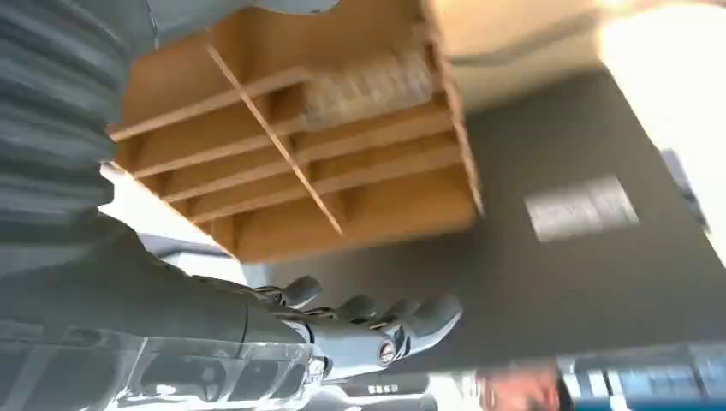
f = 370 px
<question>State how much farther from the camera pixel (x=285, y=183) is than pixel (x=434, y=44).</question>
<answer>95 mm</answer>
<question>Is pixel (x=143, y=160) or pixel (x=366, y=101) the nearer one?</question>
<answer>Pixel (x=366, y=101)</answer>
<question>What's the distance from my viewpoint to pixel (x=461, y=217)?</question>
<answer>275 mm</answer>
<question>I'm wondering how far pixel (x=143, y=160) is from pixel (x=240, y=28).</question>
<answer>116 mm</answer>
